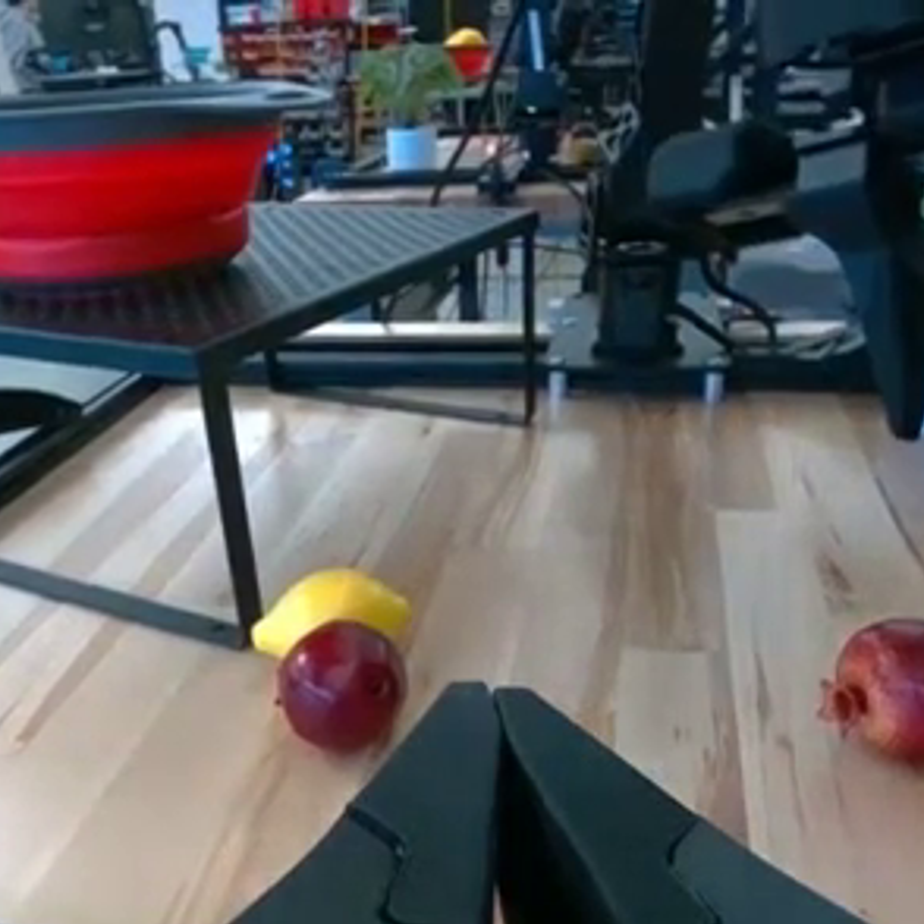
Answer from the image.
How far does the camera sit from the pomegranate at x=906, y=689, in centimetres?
34.4 centimetres
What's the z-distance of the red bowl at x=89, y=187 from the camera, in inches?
16.8 inches
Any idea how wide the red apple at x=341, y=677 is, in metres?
0.047 metres
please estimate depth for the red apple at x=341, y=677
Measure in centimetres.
36.8 centimetres
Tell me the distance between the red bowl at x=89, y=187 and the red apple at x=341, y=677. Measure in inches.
9.2 inches
